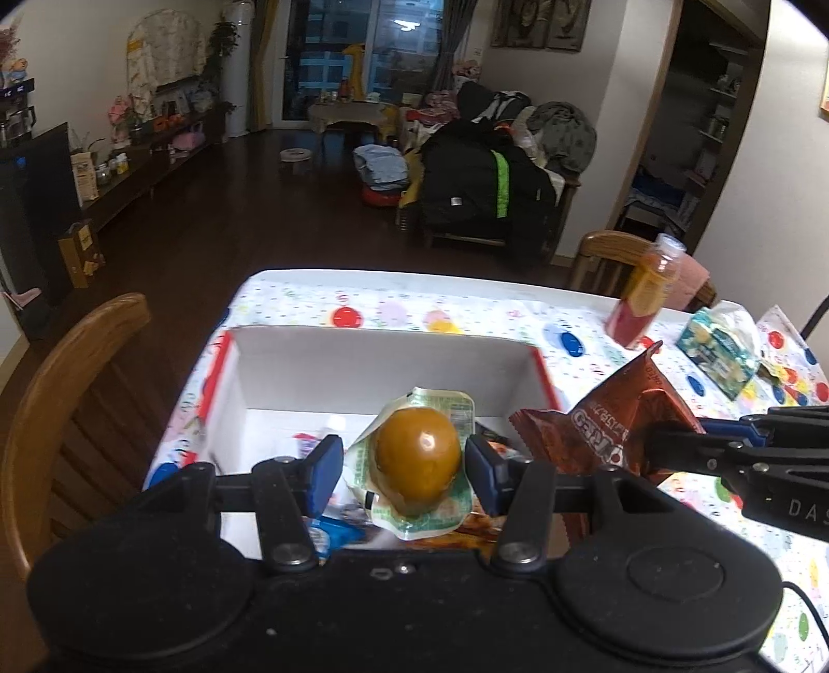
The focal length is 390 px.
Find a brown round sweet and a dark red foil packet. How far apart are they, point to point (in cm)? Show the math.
Brown round sweet: pixel (415, 449), depth ≈ 14.0 cm
Dark red foil packet: pixel (605, 428), depth ≈ 16.3 cm
Offset across the image ≈ 9.0 cm
Depth offset = 16.3 − 14.0 = 2.3 cm
Distance = √(offset across the image² + depth offset²) = √(9.0² + 2.3²) = 9.3 cm
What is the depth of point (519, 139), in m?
1.90
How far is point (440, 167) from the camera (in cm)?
170.0
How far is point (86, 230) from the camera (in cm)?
143.4
